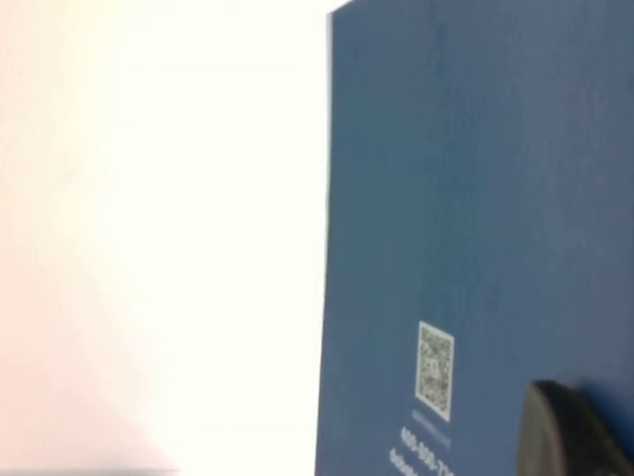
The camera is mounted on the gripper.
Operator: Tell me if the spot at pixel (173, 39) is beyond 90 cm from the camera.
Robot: No.
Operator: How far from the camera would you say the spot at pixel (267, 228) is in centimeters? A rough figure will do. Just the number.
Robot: 63
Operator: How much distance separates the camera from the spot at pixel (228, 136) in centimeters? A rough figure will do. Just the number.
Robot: 61
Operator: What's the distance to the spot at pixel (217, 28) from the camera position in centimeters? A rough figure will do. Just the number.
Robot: 59
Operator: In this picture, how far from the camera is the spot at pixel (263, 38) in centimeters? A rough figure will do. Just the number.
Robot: 60
